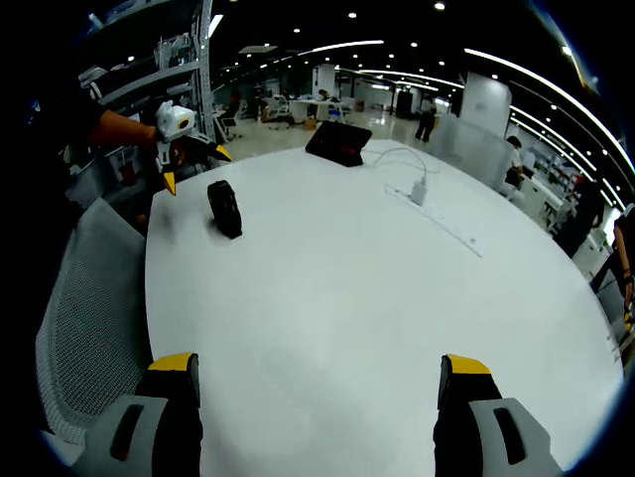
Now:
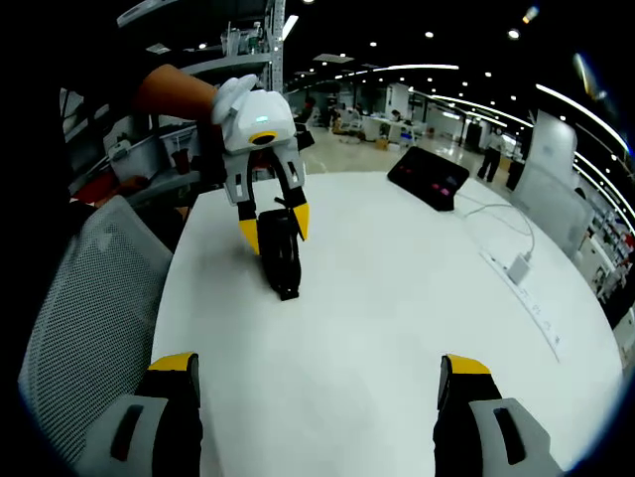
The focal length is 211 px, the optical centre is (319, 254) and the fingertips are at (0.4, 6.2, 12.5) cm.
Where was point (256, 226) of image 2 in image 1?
[207, 196]
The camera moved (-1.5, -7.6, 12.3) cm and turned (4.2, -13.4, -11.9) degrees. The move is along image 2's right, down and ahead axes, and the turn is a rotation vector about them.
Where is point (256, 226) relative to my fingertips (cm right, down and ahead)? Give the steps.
In image 1: (207, 196)
Lens distortion: too large to triangulate
Depth by eye ≈ 24.5 cm
Right of the camera ≈ -7.6 cm
Down from the camera ≈ -3.4 cm
Offset = (right, down, depth) − fingertips = (-7.6, -3.4, 24.5) − (0.4, 6.2, 12.5) = (-8.0, -9.6, 12.0) cm
Between the fingers? no
